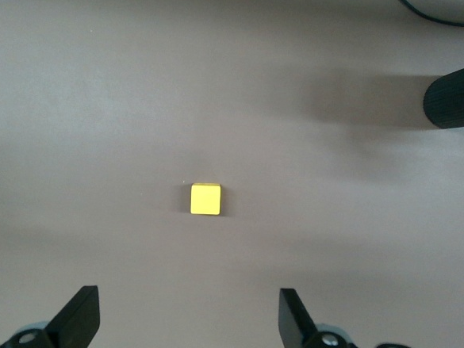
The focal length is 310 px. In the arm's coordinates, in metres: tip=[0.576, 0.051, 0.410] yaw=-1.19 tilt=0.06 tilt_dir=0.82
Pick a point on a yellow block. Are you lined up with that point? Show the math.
Yellow block: pixel (205, 194)
Where the gripper would land: (209, 206)
Error right in the image ≈ -0.007 m
Error up in the image ≈ 0.021 m
Image right, in the arm's axes = (cos(yaw), sin(yaw)) = (cos(-1.19), sin(-1.19)) = (0.372, -0.928)
Image up, in the arm's axes = (-sin(yaw), cos(yaw)) = (0.928, 0.372)
Move = error right * image right + error up * image up = -0.007 * (0.372, -0.928) + 0.021 * (0.928, 0.372) = (0.017, 0.014) m
Target = tip + move = (0.576, 0.051) + (0.017, 0.014) = (0.593, 0.065) m
Distance to move = sqrt(0.017^2 + 0.014^2) = 0.022 m
Lined up (within 0.02 m)? 0.022 >= 0.02, so no
